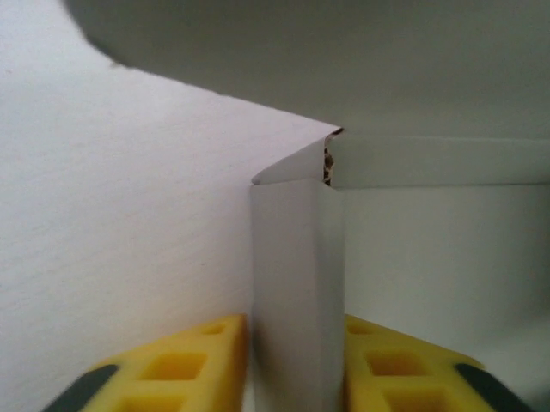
Q1. I want to know how far the spot at column 102, row 22 is from the camera. I need it in cm.
A1. 7.7 cm

Q2. Check which of the spot at column 209, row 178 and the spot at column 499, row 346 is farther from the camera.
A2. The spot at column 499, row 346

Q3. How distant is the spot at column 101, row 384 from the spot at column 258, row 123, in cm?
A3. 7.2 cm

Q4. the camera and the spot at column 258, row 123 more than 4 cm apart? Write 1 for yes and 0 for no.
A4. 1

Q5. So how far away from us is the spot at column 101, row 384 in this picture, in cm?
A5. 6.0 cm

Q6. Given 18 cm, is the spot at column 216, row 236 nearer the camera than that? Write 1 for yes and 0 for no.
A6. 1

Q7. How far from the camera would you say the spot at column 289, row 322 is, in cm?
A7. 7.1 cm

